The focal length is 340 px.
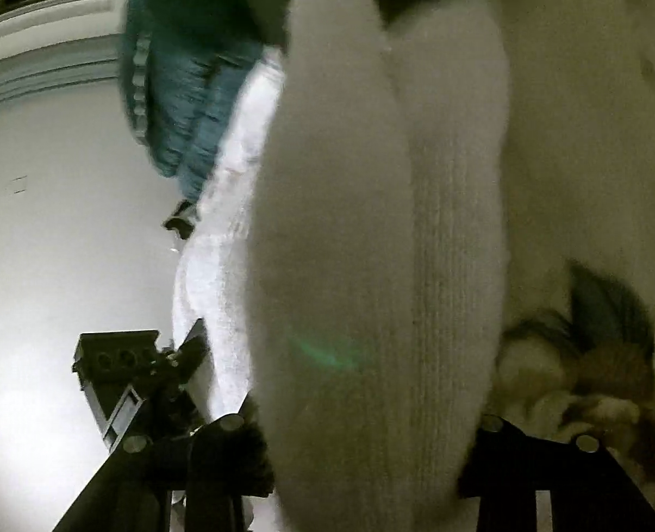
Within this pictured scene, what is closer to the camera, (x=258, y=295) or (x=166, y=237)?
(x=258, y=295)

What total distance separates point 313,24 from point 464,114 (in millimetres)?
64

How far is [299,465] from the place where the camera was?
75 millimetres

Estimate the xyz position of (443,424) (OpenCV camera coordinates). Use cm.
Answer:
(2.9, 4.1, 7.4)

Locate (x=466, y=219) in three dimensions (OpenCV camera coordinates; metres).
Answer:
(0.037, -0.013, 0.083)

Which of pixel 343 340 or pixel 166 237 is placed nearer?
pixel 343 340

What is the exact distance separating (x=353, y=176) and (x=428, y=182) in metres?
0.020

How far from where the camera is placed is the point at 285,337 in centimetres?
8.5

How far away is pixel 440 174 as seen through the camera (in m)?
0.084

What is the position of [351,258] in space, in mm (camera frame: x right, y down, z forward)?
(6, -2, 82)

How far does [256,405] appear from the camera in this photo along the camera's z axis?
0.276ft

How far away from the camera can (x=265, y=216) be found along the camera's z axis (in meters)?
0.090

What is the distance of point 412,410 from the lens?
2.93 inches

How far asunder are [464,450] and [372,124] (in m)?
0.093

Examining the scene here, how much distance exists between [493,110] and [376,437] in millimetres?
105

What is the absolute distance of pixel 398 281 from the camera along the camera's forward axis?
0.079m

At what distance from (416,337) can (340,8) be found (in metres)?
0.116

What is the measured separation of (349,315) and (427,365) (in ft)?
0.076

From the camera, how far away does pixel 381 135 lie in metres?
0.086

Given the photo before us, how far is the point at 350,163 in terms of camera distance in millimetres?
86
